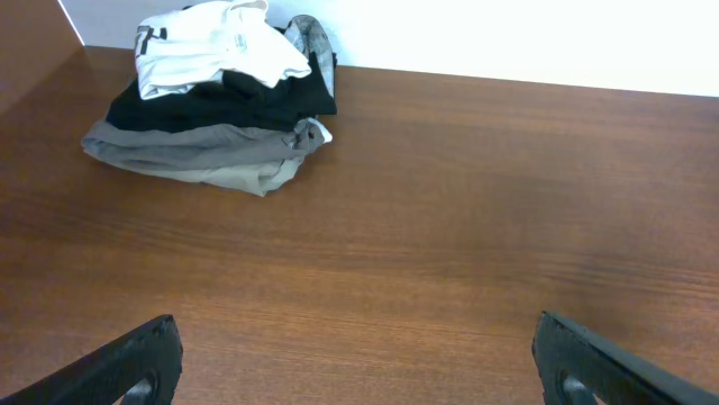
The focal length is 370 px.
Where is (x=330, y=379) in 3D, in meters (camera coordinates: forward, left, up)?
(0.330, 0.027, -0.160)

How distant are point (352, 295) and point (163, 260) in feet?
0.691

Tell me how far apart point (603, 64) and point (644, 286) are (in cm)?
41.9

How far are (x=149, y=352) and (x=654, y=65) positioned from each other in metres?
0.826

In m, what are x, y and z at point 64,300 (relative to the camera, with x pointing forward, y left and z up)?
(0.364, 0.299, -0.098)

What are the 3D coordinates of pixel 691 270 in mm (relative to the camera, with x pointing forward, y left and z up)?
(422, -387, -79)

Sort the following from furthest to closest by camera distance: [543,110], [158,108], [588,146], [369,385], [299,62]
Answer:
1. [543,110]
2. [588,146]
3. [299,62]
4. [158,108]
5. [369,385]

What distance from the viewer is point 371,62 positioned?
0.664 meters

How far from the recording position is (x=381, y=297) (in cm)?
38.3

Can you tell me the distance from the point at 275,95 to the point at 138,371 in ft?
1.376

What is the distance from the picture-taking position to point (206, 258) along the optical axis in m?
0.402

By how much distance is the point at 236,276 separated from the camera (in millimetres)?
391

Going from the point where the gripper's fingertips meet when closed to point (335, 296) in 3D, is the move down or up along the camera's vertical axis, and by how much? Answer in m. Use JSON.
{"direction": "down", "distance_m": 0.063}

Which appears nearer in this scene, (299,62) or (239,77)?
(239,77)

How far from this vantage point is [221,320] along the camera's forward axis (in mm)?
360

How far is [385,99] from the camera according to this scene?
1.994 feet

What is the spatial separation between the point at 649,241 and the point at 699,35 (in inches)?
15.52

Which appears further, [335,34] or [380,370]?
[335,34]

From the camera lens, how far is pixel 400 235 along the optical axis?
435mm

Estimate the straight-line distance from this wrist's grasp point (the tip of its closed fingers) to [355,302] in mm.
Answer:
292

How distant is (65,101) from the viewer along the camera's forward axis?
56.6 cm

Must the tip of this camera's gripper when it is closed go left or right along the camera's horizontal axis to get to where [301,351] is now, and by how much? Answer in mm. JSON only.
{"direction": "left", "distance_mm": 55}

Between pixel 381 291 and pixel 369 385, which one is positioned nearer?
pixel 369 385

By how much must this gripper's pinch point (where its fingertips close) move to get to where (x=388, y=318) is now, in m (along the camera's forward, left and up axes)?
(0.274, -0.029, -0.083)

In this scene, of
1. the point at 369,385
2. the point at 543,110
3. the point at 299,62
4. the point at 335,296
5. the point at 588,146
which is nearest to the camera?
the point at 369,385

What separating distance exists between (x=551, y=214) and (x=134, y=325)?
491 millimetres

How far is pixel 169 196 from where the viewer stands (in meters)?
0.456
